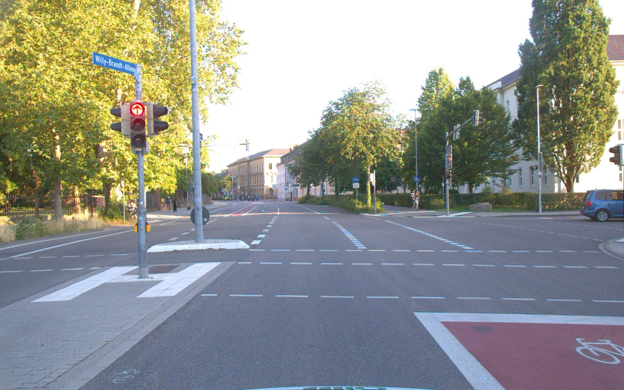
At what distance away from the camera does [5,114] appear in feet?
93.1

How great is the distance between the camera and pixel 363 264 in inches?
467

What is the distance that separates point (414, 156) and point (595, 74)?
18.6 metres

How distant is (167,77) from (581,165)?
3301cm

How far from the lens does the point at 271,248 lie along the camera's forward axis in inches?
612

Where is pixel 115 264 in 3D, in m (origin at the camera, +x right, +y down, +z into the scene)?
(-4.96, 1.69, 12.92)

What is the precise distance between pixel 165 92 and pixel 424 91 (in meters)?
28.2

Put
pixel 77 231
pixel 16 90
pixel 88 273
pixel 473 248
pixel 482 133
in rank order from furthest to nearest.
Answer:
pixel 482 133 → pixel 77 231 → pixel 16 90 → pixel 473 248 → pixel 88 273

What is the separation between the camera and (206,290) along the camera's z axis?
27.7 ft

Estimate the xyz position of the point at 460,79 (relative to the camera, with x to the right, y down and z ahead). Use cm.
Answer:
(1317, -986, 4826)

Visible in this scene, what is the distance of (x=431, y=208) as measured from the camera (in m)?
45.4

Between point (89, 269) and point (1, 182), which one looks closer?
point (89, 269)

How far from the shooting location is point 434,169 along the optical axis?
155 ft

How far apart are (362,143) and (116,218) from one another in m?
19.8

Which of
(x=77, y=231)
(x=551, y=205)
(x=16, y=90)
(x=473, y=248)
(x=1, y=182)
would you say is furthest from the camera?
(x=1, y=182)

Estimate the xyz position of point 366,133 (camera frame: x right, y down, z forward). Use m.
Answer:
(3.96, -4.49, 42.00)

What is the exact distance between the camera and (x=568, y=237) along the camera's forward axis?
19607 millimetres

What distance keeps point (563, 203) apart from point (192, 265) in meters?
33.4

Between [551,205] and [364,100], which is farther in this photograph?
[364,100]

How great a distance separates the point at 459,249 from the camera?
50.1 ft

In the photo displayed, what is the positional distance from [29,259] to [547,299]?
44.1 feet

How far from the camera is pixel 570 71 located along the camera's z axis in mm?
39493

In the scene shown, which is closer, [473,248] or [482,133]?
[473,248]
